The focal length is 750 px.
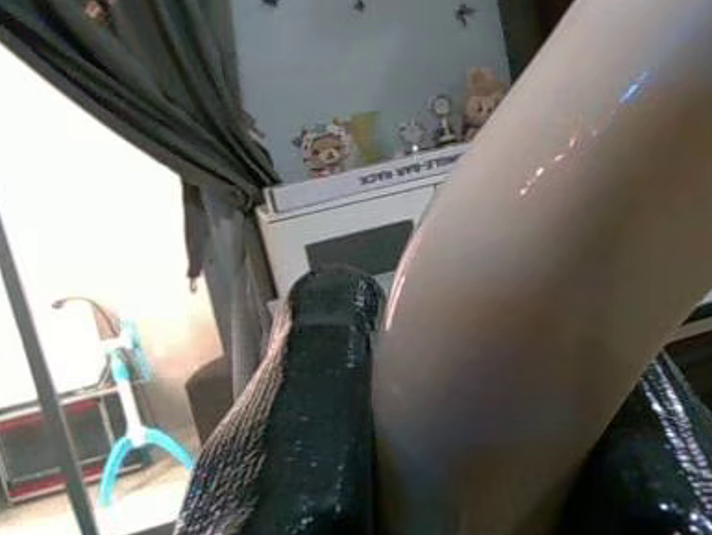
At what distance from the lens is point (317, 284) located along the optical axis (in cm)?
8.2

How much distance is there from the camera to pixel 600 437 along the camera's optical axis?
0.202ft

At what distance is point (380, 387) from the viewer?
0.066m

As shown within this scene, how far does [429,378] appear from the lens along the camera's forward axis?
63 millimetres

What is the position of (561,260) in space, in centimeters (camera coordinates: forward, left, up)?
(5.7, -1.6, 0.1)

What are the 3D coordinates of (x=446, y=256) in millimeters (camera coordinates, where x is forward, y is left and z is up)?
(59, -7, 1)

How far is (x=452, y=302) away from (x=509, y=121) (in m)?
0.015

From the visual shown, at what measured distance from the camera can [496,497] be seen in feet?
0.211

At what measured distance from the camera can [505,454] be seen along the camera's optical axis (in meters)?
0.063

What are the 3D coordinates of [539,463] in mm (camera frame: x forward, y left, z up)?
(63, -15, -17)

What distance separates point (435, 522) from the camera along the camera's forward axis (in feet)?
0.215

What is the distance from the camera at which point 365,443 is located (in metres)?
0.062

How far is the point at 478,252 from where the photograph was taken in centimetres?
5.8

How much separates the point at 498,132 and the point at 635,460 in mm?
28
